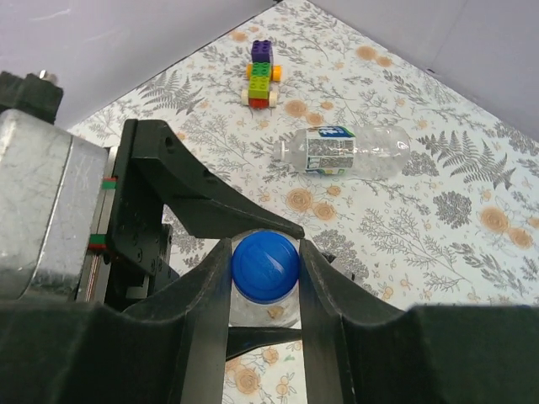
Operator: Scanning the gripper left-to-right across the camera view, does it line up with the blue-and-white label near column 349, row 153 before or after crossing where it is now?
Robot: after
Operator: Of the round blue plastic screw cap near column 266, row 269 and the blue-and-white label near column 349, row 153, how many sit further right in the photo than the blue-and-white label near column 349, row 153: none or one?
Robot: none
